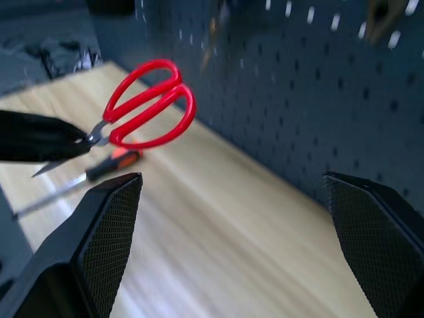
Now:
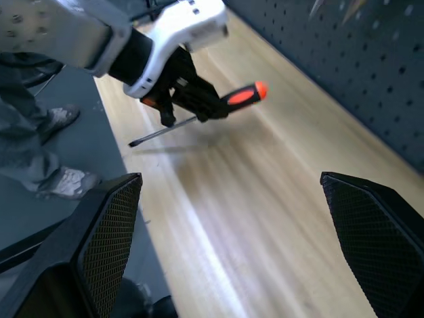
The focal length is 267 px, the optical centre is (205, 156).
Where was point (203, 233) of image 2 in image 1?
hidden
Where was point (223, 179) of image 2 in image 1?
hidden
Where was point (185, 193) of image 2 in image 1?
hidden
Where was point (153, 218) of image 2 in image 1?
hidden
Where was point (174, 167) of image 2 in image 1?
hidden
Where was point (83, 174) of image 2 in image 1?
out of view
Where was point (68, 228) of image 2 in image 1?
on the gripper
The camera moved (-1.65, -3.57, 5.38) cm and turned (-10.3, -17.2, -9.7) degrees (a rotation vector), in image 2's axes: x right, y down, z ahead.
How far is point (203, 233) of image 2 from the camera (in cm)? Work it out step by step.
Same point in image 1: hidden, so can't triangulate
Estimated depth ~ 28.3 cm
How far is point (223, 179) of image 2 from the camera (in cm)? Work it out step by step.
Same point in image 1: hidden, so can't triangulate
Estimated depth ~ 31.5 cm
